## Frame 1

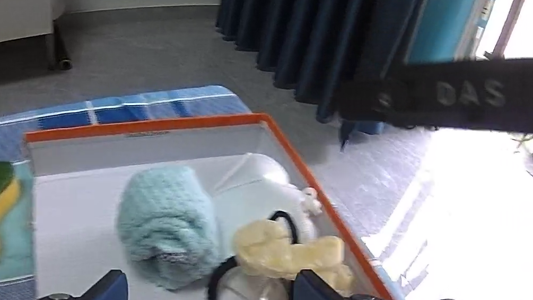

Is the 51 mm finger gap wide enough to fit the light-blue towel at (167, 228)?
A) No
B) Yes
A
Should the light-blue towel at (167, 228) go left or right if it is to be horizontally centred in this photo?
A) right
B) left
A
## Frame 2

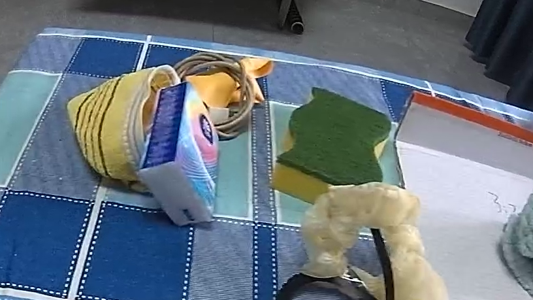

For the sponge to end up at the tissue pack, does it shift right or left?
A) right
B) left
B
